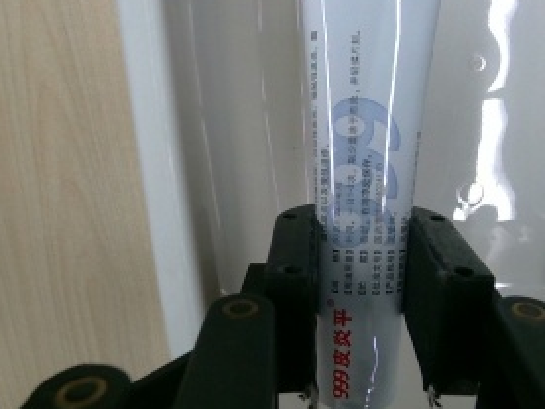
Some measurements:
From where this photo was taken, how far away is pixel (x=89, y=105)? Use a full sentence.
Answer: The camera is separated from pixel (x=89, y=105) by 206 millimetres.
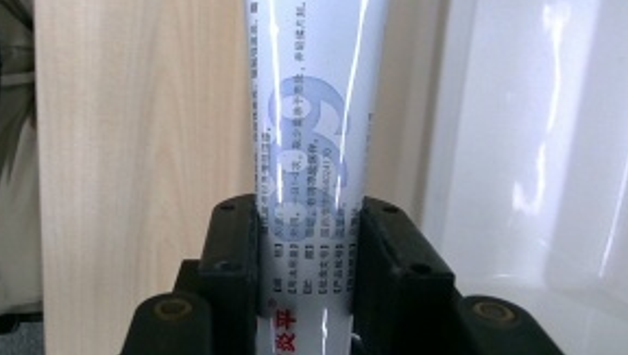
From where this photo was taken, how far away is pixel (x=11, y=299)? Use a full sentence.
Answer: The camera is separated from pixel (x=11, y=299) by 345 millimetres.
